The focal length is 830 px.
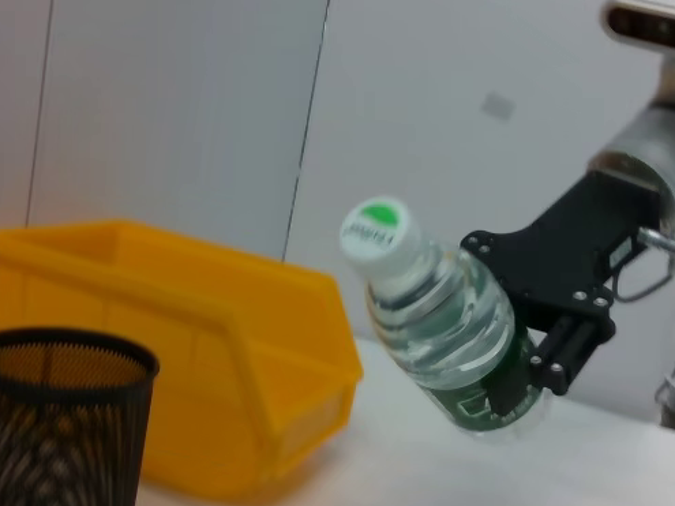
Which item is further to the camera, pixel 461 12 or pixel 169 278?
pixel 461 12

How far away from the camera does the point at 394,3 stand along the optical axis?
846mm

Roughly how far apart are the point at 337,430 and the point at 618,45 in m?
0.46

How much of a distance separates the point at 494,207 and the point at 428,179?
2.87 inches

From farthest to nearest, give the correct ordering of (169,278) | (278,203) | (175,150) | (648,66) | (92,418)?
(278,203), (648,66), (175,150), (169,278), (92,418)

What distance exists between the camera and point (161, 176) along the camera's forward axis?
26.32 inches

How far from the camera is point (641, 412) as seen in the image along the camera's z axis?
818mm

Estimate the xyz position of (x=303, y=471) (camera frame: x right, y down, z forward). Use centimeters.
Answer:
(-2.2, 14.3, 54.4)

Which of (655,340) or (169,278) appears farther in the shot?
(655,340)

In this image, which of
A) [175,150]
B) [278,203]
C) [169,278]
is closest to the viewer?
[169,278]

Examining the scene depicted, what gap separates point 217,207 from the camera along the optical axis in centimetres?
76.8

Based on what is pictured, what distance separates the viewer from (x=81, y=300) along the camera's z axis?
488 millimetres

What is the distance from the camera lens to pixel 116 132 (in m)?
0.60

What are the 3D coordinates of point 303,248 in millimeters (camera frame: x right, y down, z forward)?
(-38, -5, 916)

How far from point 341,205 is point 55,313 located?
1.451 ft

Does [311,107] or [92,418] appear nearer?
[92,418]

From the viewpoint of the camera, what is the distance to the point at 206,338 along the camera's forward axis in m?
0.46

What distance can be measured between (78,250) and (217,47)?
22.4cm

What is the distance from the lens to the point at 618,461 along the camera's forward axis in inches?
26.60

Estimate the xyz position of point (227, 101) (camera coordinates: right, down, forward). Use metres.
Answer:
(-0.098, -0.134, 0.733)

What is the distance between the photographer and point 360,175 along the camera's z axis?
34.78 inches

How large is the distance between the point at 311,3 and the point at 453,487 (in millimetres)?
501

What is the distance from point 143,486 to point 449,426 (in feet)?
0.92
